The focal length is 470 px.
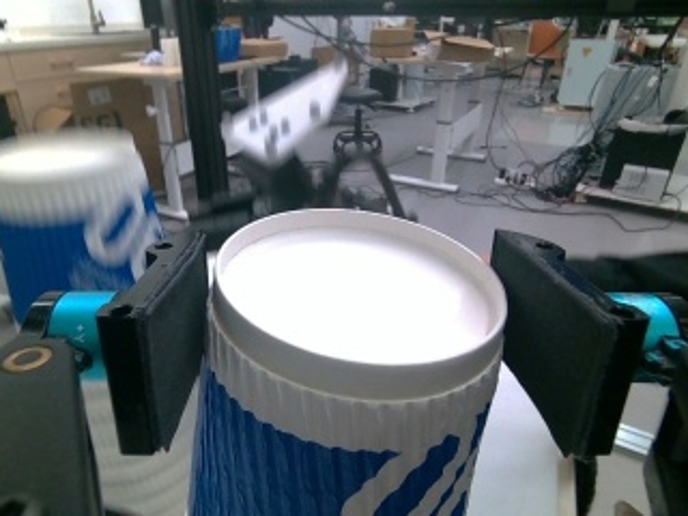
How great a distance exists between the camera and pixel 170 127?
2224mm

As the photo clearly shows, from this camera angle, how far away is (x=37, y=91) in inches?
96.07

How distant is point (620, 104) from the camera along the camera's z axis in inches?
107.59

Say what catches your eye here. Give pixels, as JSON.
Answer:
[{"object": "single blue-and-white ribbed paper cup", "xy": [357, 291]}]

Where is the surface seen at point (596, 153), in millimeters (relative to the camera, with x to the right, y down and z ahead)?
(1466, -609, 2831)

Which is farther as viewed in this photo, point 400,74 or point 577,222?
point 400,74

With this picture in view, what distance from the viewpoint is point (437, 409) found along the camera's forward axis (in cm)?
7.7

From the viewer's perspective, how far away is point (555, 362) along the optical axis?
0.083 m

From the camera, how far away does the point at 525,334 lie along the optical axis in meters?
0.093

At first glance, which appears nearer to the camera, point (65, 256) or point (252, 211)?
point (65, 256)

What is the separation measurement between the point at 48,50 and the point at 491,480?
302.6 centimetres

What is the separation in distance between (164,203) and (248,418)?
2.698 metres

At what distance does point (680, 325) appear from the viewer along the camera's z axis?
83mm

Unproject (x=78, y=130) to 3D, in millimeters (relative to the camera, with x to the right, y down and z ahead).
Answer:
(-1386, -668, 2321)

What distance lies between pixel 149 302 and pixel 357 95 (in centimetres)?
342.7

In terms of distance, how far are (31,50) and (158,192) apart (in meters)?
0.987

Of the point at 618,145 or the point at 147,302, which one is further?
the point at 618,145

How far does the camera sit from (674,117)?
2.507 meters
